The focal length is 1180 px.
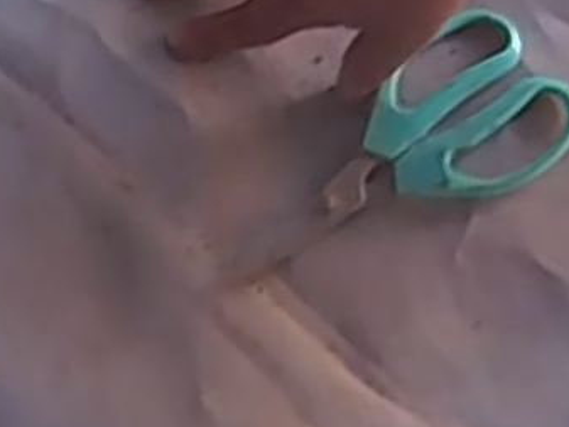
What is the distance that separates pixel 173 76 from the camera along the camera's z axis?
1.875 ft

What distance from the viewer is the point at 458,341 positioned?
21.37 inches

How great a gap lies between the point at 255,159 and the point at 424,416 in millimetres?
142

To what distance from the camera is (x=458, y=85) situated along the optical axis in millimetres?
565

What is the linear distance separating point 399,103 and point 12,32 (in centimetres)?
19.3

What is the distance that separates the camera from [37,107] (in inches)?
22.38

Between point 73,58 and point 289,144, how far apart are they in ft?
0.378

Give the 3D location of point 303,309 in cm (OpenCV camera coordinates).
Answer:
(0.8, 4.4, 54.2)

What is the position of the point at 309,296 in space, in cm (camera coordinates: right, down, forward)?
(1.2, 3.8, 54.4)

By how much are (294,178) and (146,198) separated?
0.232ft

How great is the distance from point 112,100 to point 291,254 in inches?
4.57

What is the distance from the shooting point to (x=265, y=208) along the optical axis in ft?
1.811

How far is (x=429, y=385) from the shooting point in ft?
1.770

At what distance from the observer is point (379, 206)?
0.554 metres

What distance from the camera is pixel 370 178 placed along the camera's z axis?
55.0 cm

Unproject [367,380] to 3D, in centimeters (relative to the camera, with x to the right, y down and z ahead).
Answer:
(3.8, 7.6, 54.0)

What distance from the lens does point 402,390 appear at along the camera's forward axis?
54.0cm

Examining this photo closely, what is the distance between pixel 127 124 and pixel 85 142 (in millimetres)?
22
